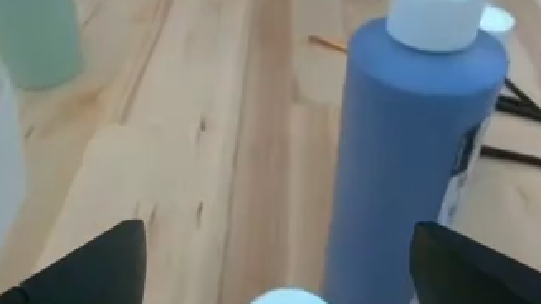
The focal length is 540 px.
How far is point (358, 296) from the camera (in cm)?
22.9
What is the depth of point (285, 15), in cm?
47.2
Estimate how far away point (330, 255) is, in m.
0.235
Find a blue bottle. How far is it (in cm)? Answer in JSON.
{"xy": [427, 63], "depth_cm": 15.9}
